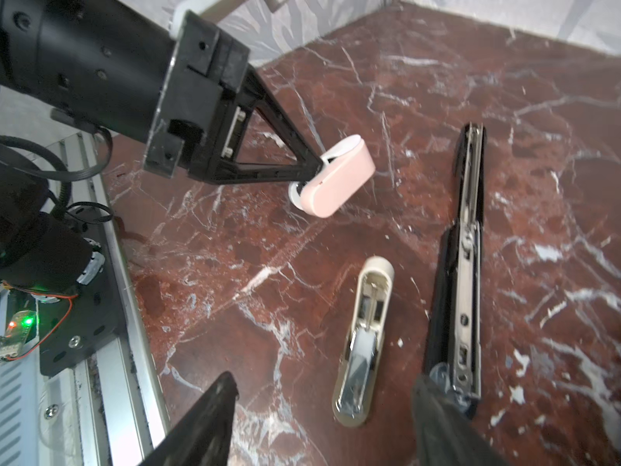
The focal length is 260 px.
less depth (point (382,179) vs point (494,225)) = point (494,225)
less depth (point (243,388) vs point (535,169)) = point (243,388)
less depth (point (53,282) vs point (330,153)) = point (330,153)
